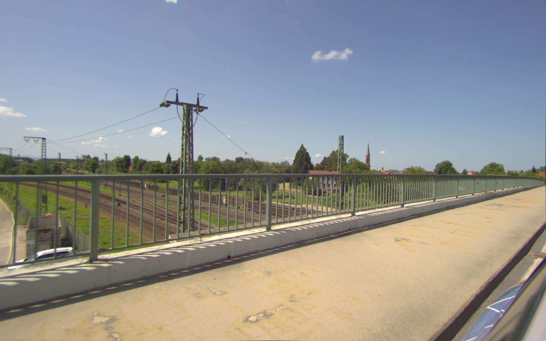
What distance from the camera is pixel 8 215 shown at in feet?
145

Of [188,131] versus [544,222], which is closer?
[544,222]

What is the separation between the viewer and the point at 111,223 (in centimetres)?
4264

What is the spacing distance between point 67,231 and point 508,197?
3856 cm

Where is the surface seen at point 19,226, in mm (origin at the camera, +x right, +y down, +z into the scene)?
(-33097, 7523, 37343)

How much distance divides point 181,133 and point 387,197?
1240 cm

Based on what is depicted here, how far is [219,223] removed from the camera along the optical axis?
44.9 m

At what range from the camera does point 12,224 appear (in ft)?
126

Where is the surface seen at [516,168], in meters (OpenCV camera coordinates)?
(64.53, 0.44, 73.66)

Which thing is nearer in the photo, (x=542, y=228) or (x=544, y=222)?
(x=542, y=228)

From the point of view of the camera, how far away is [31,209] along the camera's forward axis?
49626mm

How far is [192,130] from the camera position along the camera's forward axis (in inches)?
644

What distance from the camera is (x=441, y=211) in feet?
28.2

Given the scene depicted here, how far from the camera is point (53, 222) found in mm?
31673

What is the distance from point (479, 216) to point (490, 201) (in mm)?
5269

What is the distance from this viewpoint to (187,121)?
16.2 metres

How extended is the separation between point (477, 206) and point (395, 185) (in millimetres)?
4791

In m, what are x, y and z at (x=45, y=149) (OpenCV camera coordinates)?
(-35.57, -2.68, 44.80)

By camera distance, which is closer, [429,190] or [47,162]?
[429,190]

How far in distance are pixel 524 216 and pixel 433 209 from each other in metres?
2.39

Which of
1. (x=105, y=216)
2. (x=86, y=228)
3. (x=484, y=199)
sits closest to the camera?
(x=484, y=199)

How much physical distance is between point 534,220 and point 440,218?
2592mm

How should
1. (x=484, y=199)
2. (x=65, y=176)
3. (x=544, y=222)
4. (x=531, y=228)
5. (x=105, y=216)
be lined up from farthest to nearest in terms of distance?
(x=105, y=216)
(x=484, y=199)
(x=544, y=222)
(x=531, y=228)
(x=65, y=176)
